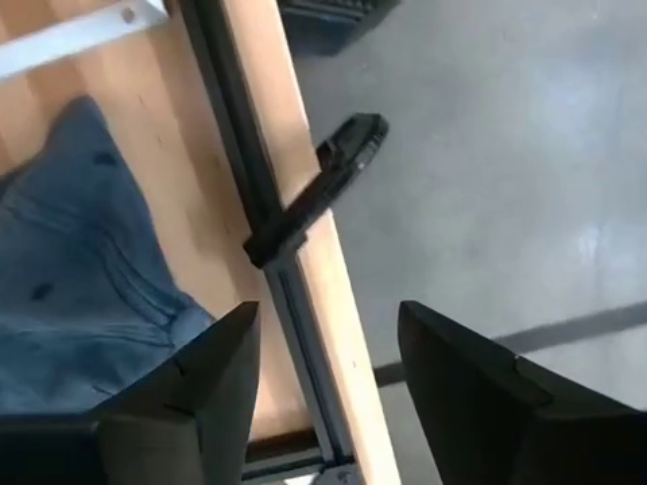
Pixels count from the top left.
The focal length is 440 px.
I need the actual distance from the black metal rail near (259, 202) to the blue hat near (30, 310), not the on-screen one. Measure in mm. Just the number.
130
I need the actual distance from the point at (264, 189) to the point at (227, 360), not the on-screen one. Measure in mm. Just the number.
163
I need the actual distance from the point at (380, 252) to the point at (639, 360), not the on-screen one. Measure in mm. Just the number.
815
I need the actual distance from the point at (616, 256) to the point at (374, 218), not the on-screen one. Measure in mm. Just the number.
649
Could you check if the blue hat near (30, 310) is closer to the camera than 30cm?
Yes
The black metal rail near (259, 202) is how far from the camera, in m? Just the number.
0.228
